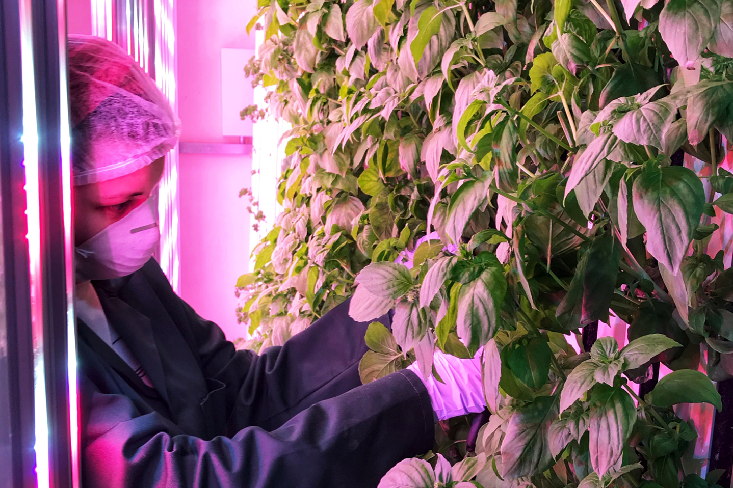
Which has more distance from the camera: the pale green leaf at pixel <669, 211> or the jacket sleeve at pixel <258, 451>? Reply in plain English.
The jacket sleeve.
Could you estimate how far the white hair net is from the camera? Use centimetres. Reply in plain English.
Looks like 94.2 cm.
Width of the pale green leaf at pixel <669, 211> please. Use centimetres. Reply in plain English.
Probably around 4.8 cm.
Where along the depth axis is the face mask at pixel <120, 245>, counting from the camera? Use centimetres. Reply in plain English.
Maybe 102.0 cm.
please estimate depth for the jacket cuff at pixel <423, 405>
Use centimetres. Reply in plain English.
101.2 cm, roughly.
